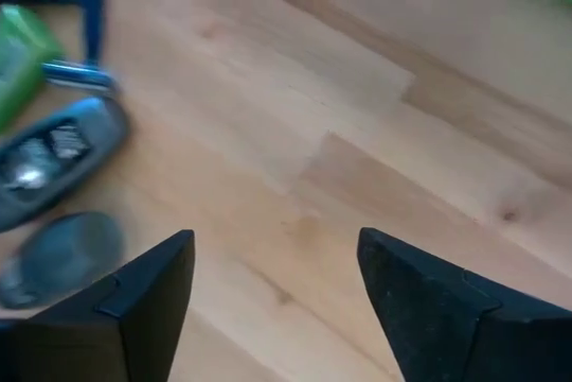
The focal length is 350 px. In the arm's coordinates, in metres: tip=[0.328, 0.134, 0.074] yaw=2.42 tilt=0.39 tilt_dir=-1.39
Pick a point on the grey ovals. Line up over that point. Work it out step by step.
Grey ovals: at (42, 163)
Where the gripper would land: (318, 206)
Error right in the picture ≈ -0.145 m
Error up in the picture ≈ 0.023 m
Picture right, in the arm's axes = (cos(yaw), sin(yaw)) = (cos(2.42), sin(2.42)) = (-0.751, 0.661)
Picture up, in the arm's axes = (-sin(yaw), cos(yaw)) = (-0.661, -0.751)
Move = error right × picture right + error up × picture up = -0.145 × (-0.751, 0.661) + 0.023 × (-0.661, -0.751) = (0.094, -0.113) m
Target = tip + move = (0.328, 0.134) + (0.094, -0.113) = (0.422, 0.021) m
Distance to move = √(0.094² + (-0.113)²) = 0.147 m
Already lined up (within 0.02 m)? 0.147 ≥ 0.02, so no
